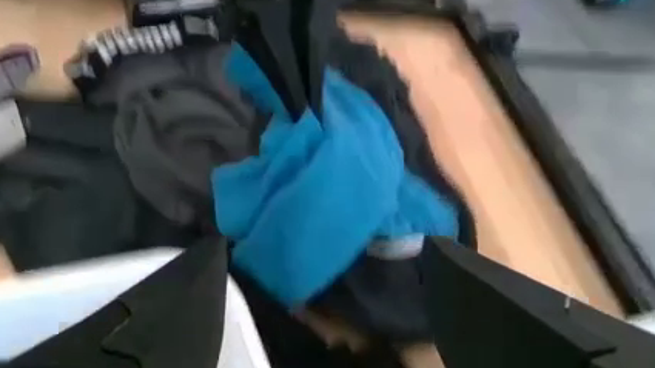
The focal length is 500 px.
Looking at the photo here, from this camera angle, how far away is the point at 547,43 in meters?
2.481

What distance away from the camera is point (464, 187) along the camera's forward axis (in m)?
0.532

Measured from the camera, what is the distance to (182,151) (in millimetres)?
393

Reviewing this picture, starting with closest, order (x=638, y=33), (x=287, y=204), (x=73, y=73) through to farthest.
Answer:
(x=287, y=204) < (x=73, y=73) < (x=638, y=33)

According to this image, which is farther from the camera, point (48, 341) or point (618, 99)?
point (618, 99)

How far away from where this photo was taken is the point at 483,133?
1.940 feet

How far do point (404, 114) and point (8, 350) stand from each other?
430mm

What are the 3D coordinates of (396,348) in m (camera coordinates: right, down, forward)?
(0.053, 0.128, 0.399)

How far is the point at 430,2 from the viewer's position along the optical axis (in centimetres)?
69.9

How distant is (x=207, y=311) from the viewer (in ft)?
0.285

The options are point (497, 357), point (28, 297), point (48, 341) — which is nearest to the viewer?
point (48, 341)

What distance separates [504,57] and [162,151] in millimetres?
477

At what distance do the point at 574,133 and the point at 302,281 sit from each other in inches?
81.44

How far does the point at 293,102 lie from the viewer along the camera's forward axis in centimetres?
30.5

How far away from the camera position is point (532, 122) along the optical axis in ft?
1.990

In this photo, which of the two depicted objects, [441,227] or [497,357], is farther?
[441,227]

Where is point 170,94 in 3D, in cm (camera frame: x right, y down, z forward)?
(-13.1, -7.4, 40.9)

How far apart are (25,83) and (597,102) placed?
7.804ft

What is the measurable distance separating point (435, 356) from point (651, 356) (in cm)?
36.9

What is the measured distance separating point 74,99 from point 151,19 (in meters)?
0.186

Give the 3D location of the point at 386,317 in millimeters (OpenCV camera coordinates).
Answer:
(42, 98, 376)

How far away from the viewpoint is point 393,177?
343 millimetres

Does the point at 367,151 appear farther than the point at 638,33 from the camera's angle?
No
